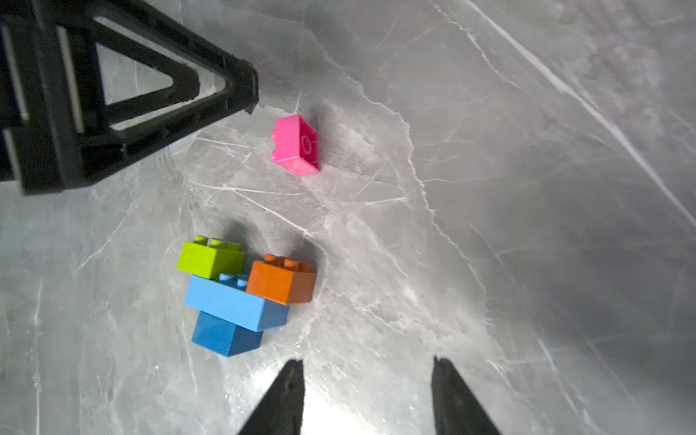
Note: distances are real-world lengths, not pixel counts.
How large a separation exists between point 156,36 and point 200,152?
182 mm

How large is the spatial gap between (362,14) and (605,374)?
0.281 metres

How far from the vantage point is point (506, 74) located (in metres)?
0.202

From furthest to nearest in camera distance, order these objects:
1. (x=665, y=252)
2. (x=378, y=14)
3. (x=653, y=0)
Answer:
(x=378, y=14), (x=653, y=0), (x=665, y=252)

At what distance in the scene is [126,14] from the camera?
0.353 feet

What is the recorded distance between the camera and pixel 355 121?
0.236 metres

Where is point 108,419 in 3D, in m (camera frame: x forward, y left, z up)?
(0.265, 0.192, -0.151)

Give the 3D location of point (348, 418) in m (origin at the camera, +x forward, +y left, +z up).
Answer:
(0.197, -0.001, -0.115)

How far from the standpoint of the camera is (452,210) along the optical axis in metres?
0.198

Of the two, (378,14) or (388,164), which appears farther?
(378,14)

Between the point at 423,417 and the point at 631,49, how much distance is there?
241 millimetres

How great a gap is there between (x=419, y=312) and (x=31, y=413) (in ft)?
1.183

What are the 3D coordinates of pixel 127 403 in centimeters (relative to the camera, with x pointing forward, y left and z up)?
(26.1, 17.6, -13.7)

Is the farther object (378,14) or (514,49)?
(378,14)

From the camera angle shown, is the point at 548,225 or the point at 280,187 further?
the point at 280,187

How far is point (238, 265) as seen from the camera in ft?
0.793

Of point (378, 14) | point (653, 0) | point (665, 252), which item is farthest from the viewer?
point (378, 14)

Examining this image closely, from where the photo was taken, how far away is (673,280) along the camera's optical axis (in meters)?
0.152

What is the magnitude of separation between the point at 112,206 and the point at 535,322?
0.375 meters

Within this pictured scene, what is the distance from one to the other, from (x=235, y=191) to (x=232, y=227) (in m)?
0.029

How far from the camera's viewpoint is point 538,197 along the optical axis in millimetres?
182

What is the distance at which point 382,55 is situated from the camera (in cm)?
23.9

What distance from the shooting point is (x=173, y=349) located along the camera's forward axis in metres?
0.256
